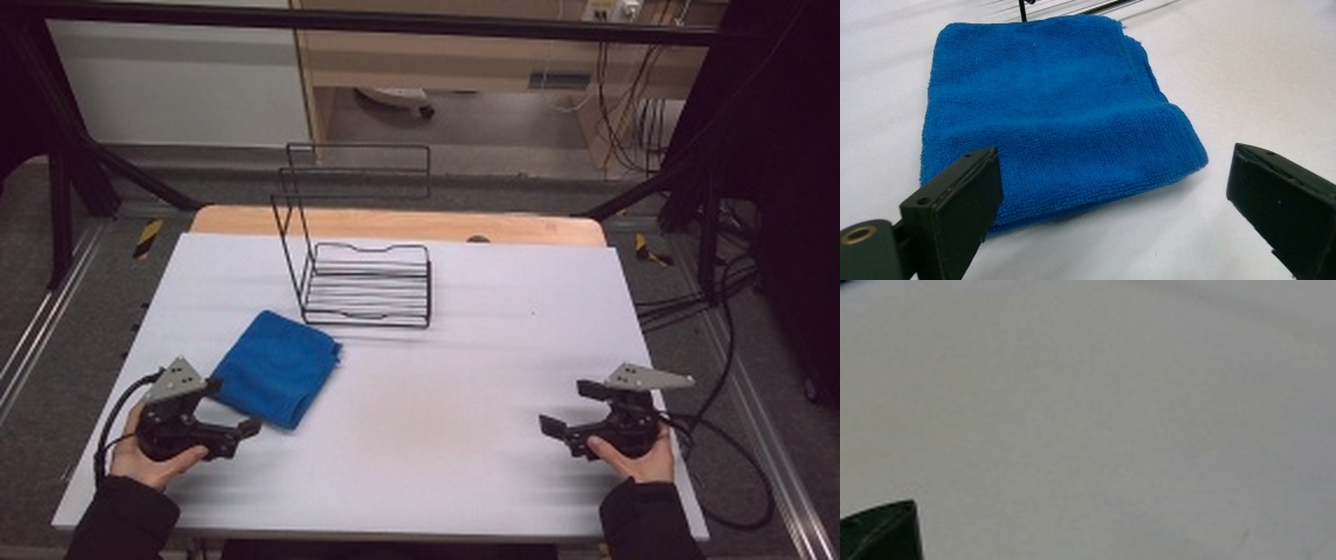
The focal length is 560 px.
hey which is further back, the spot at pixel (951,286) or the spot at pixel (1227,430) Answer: The spot at pixel (951,286).
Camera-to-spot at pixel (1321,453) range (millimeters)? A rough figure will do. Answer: 167mm.
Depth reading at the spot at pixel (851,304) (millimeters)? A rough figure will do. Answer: 337mm.
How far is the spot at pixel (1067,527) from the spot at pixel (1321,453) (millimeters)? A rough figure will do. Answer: 83mm.
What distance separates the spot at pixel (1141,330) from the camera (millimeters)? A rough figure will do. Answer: 239mm.
